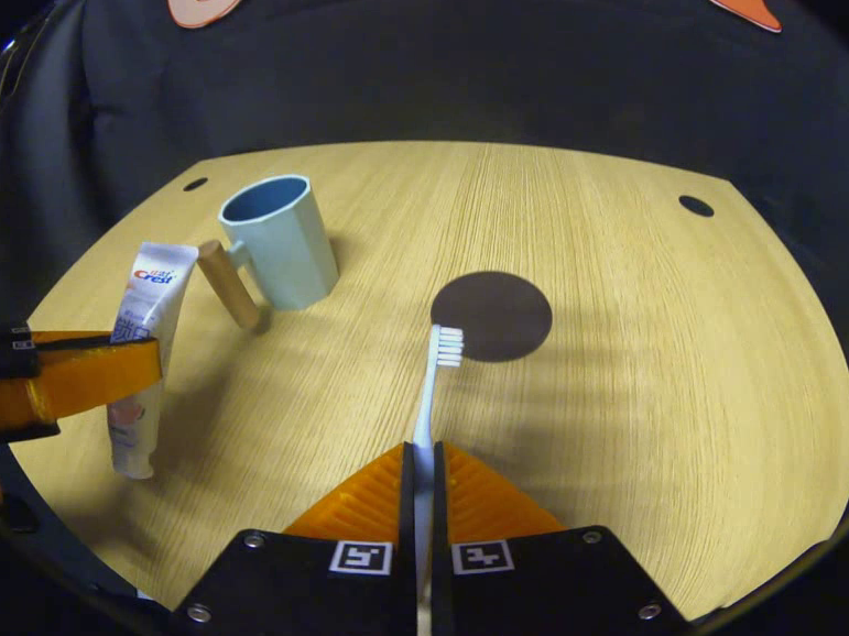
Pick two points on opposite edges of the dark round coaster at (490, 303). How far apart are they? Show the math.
Actual size ≈ 8.6 cm
Edges: (432, 316), (551, 316)
Size in the image = 551 − 432 = 119 px
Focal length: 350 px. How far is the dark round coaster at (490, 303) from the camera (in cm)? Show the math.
Depth = focal length × actual size / size in the image = 350 × 8.6 / 119 = 25.3 cm
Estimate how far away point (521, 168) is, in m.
0.417
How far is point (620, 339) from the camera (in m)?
0.221
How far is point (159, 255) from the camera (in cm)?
15.2
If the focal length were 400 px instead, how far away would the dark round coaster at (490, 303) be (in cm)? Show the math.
Depth = focal length × actual size / size in the image = 400 × 8.6 / 119 = 28.9 cm
